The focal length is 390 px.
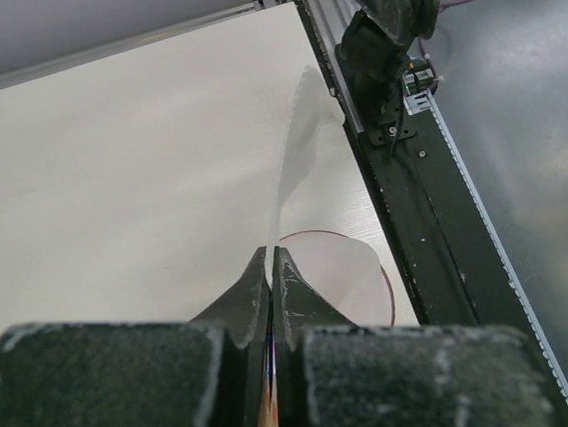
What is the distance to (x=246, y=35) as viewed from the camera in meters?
0.68

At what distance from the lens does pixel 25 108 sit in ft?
2.24

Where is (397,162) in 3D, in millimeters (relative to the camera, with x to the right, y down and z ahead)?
(168, -75, 578)

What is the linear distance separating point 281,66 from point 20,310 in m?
0.56

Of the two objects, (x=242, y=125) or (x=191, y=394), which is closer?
(x=191, y=394)

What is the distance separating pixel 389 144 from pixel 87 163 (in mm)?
485

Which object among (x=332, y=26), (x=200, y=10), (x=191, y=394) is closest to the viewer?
(x=191, y=394)

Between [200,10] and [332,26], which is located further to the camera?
[200,10]

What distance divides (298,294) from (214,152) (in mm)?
542

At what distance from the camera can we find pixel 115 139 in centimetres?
64.2

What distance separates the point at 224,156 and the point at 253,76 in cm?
15.3

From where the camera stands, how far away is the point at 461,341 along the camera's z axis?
0.03 m

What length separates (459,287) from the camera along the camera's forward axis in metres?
0.52

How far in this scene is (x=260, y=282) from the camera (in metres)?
0.11

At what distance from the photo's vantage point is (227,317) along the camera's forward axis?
8.4 centimetres

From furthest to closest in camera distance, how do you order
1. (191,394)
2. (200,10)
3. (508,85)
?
(200,10) > (508,85) > (191,394)

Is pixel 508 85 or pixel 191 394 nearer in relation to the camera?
pixel 191 394

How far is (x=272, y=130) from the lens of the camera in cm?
61.8

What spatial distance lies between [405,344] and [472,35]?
0.74m

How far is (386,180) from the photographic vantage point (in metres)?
0.57

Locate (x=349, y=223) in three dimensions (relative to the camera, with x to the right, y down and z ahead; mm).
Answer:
(94, 14, 561)

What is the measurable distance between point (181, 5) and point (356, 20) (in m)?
0.41

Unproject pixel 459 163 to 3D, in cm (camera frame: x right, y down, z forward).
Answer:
(25.6, -7.3, 56.9)
